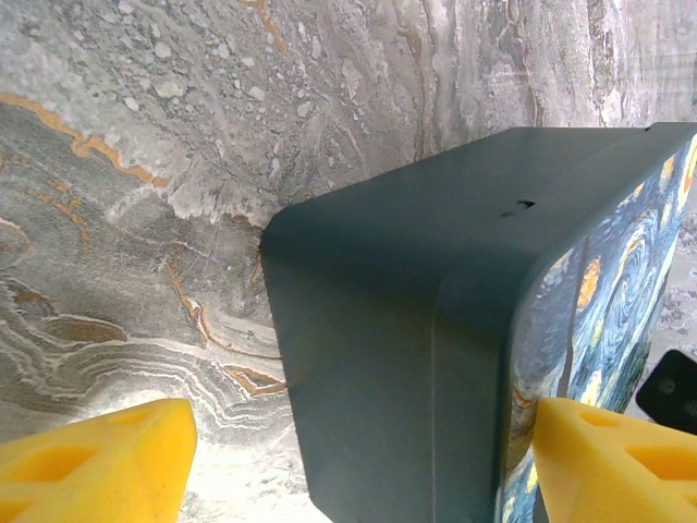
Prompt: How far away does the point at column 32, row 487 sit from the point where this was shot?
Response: 5.9 cm

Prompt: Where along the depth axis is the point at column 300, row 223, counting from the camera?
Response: 10.9 cm

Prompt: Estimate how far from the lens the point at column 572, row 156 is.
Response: 13.2 cm

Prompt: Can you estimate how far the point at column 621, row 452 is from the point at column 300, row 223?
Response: 8.0 cm

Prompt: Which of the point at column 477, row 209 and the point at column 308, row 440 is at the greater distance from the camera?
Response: the point at column 308, row 440

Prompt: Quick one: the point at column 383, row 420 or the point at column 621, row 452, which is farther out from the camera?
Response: the point at column 383, row 420

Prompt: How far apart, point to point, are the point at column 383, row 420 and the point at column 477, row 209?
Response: 5.1 cm

